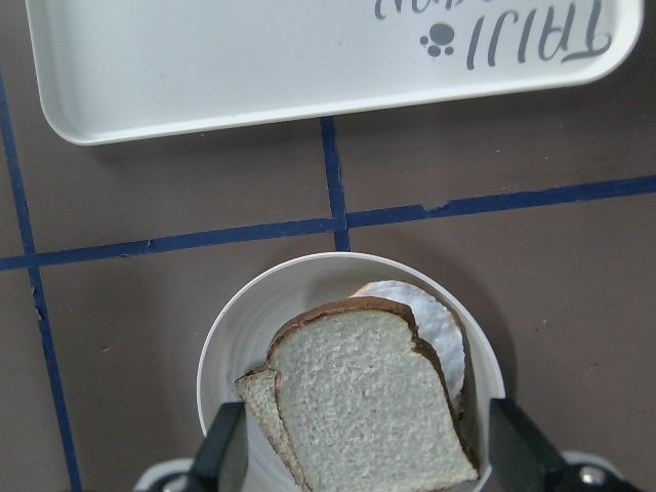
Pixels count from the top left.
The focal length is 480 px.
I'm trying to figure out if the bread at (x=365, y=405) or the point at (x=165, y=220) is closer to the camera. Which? the bread at (x=365, y=405)
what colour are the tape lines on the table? dark blue
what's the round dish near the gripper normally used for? it's normally used for holding or serving food.
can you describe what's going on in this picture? a gripper is reaching over a round bowl with slices of bread and a roundish white item in it. a shallow tray with upside-down writing and a paw print sits further back. they're on a brownish surface marked with a grid of tape lines.
